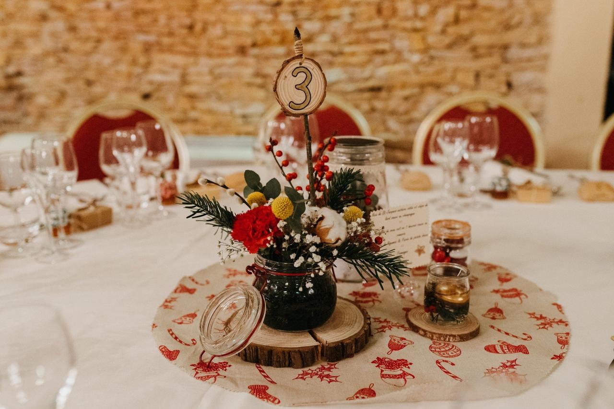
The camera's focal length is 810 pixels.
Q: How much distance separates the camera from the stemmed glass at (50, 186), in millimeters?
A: The stemmed glass at (50, 186) sits about 1335 millimeters away.
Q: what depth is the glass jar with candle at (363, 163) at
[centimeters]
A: The glass jar with candle at (363, 163) sits about 117.4 centimeters away.
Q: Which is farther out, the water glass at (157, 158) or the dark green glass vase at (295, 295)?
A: The water glass, by depth.
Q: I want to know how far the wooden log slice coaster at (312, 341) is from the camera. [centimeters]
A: It's 97.2 centimeters away.
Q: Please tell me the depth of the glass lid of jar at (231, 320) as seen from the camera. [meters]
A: 0.984 meters.
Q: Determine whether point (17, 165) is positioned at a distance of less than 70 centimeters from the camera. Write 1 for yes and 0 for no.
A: 0
